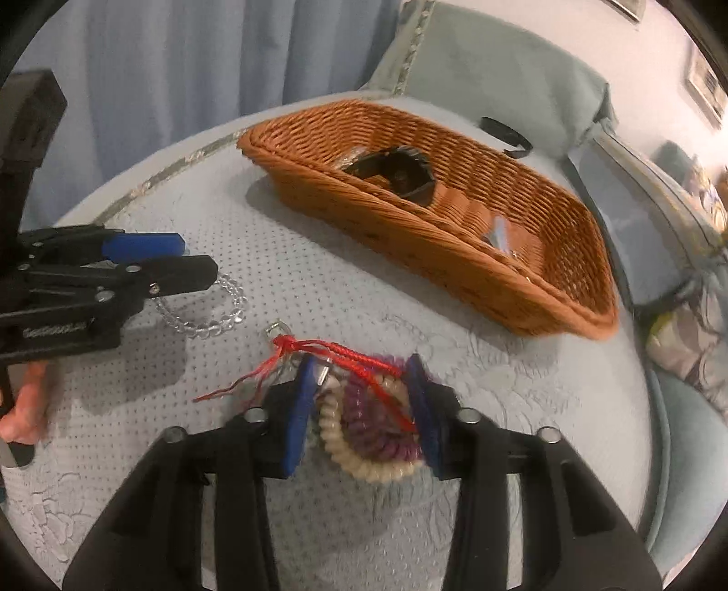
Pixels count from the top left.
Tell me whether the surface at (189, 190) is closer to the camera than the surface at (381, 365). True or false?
False.
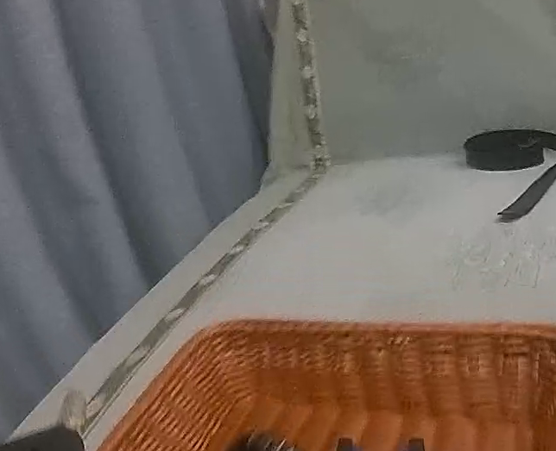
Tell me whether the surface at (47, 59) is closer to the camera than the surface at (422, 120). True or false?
True.
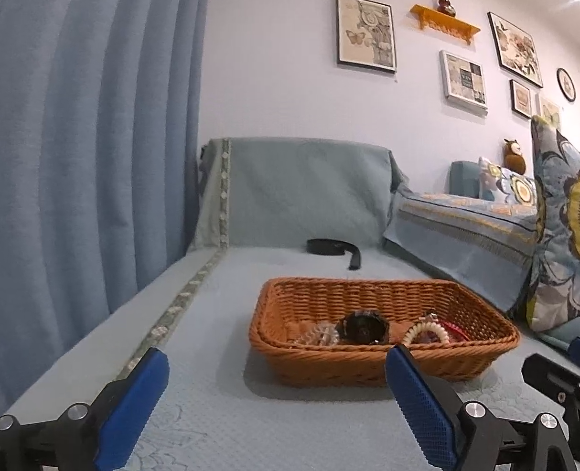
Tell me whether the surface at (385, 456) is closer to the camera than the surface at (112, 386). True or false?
False.
